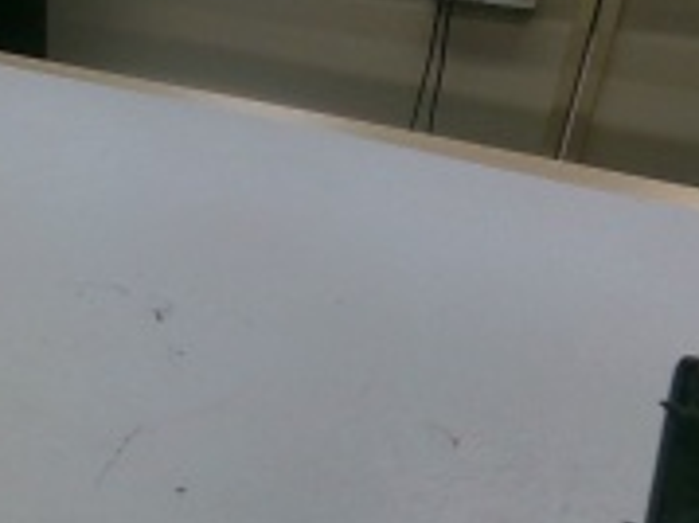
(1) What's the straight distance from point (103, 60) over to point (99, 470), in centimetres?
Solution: About 161.0 cm.
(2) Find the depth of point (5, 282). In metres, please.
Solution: About 0.282 m.
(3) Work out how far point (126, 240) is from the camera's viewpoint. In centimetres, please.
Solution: About 32.4 cm.
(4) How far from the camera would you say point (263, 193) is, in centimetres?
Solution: About 38.3 cm.
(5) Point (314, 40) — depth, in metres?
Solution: About 1.586 m.
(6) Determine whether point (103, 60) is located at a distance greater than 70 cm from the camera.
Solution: Yes.
